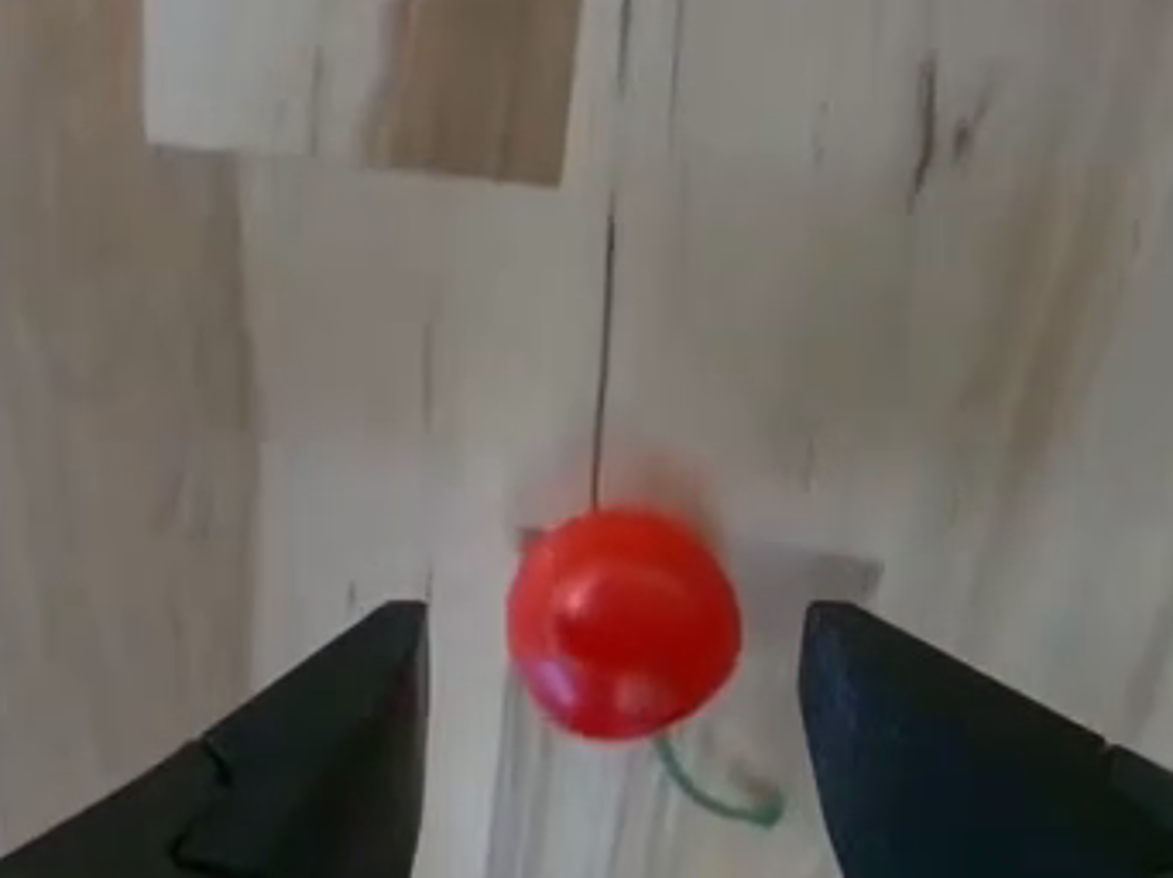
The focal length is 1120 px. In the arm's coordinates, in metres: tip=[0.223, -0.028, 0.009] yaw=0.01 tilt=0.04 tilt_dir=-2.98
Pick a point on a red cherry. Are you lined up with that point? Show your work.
Red cherry: pixel (622, 615)
Going straight down, the gripper lands at: (635, 609)
Offset right in the picture ≈ -0.002 m
Offset up in the picture ≈ 0.000 m
Picture right, in the arm's axes = (cos(yaw), sin(yaw)) = (cos(0.01), sin(0.01)) = (1.000, 0.010)
Picture up, in the arm's axes = (-sin(yaw), cos(yaw)) = (-0.010, 1.000)
Move = offset right · picture right + offset up · picture up = -0.002 · (1.000, 0.010) + 0.000 · (-0.010, 1.000) = (-0.002, 0.000) m
New position = tip + move = (0.223, -0.028) + (-0.002, 0.000) = (0.221, -0.028) m
Distance to move = √((-0.002)² + 0.000²) = 0.002 m
Lined up (within 0.02 m)? 0.002 < 0.02, so yes
